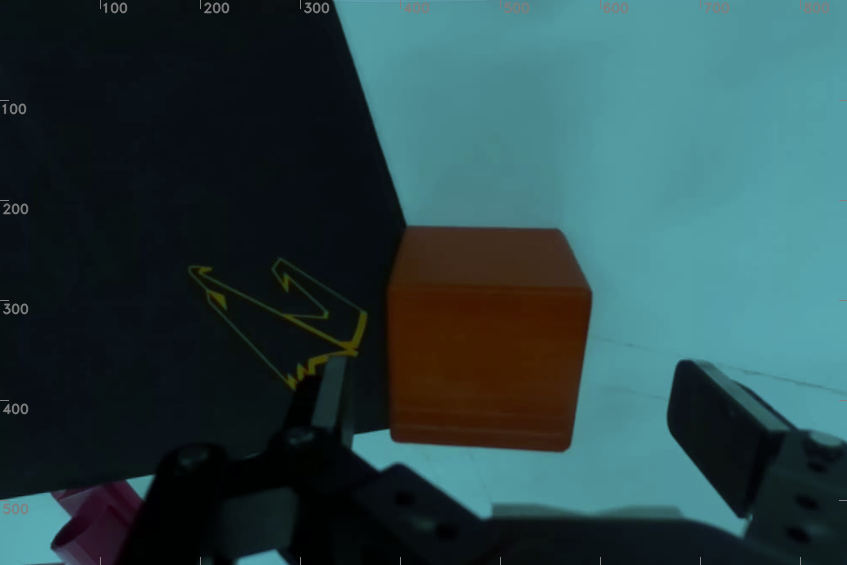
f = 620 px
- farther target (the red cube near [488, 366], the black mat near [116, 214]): black mat
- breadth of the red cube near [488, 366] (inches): 2
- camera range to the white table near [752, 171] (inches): 7
